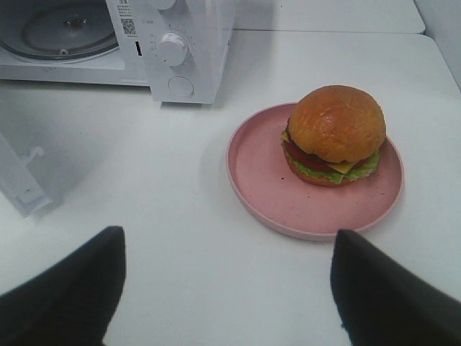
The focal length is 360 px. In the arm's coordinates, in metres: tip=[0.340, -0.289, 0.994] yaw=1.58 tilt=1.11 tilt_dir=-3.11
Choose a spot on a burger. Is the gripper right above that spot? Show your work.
Burger: at (335, 134)
Spot straight below the gripper: below the picture
Error right in the picture ≈ 0.108 m
Error up in the picture ≈ 0.216 m
Picture right, in the arm's axes = (cos(yaw), sin(yaw)) = (cos(1.58), sin(1.58)) = (-0.009, 1.000)
Picture up, in the arm's axes = (-sin(yaw), cos(yaw)) = (-1.000, -0.009)
Move = error right × picture right + error up × picture up = 0.108 × (-0.009, 1.000) + 0.216 × (-1.000, -0.009) = (-0.217, 0.106) m
Goal = tip + move = (0.340, -0.289) + (-0.217, 0.106) = (0.123, -0.183) m
Length of the move = √((-0.217)² + 0.106²) = 0.242 m
Lined up (within 0.02 m)? 0.242 ≥ 0.02, so no
